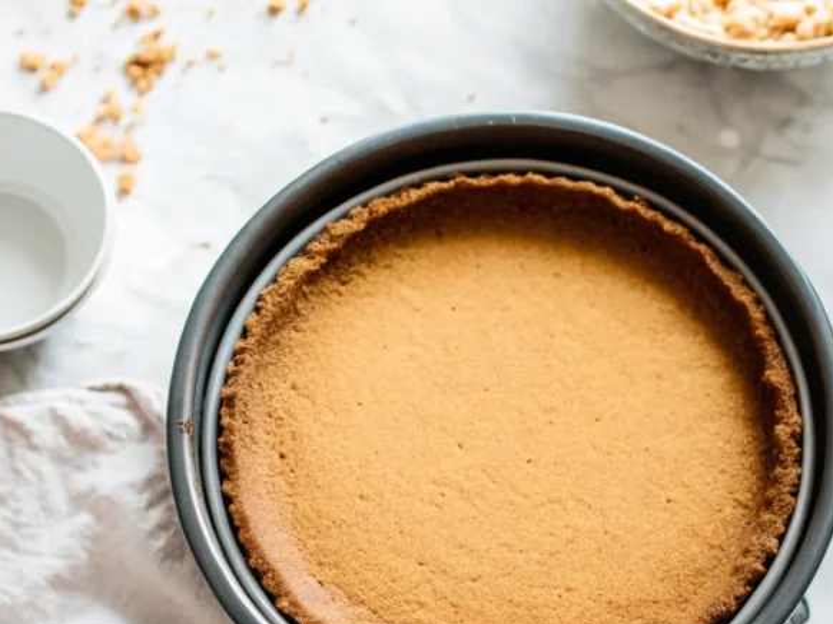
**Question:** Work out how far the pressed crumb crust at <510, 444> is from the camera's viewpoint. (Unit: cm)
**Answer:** Roughly 67.2 centimeters.

